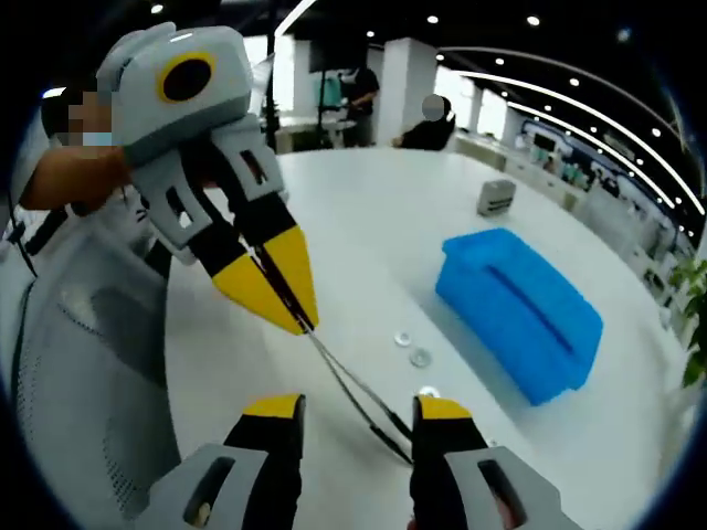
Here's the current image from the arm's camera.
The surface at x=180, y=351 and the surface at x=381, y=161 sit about 24.8 in from each other.
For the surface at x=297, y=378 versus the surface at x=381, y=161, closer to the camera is the surface at x=297, y=378.
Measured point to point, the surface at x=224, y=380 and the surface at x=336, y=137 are 94.1 in apart.
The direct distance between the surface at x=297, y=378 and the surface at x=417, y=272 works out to 6.4 in.
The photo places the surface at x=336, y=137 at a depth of 78.8 in.
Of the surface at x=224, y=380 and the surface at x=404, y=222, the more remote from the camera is the surface at x=404, y=222.
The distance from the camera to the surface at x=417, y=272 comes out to 9.6 in.
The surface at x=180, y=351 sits 5.8 in from the camera.
